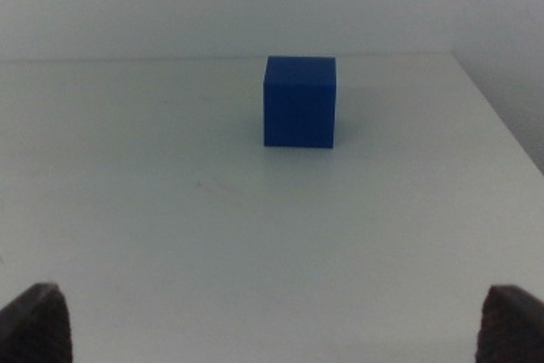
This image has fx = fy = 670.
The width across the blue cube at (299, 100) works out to 5.0 cm.
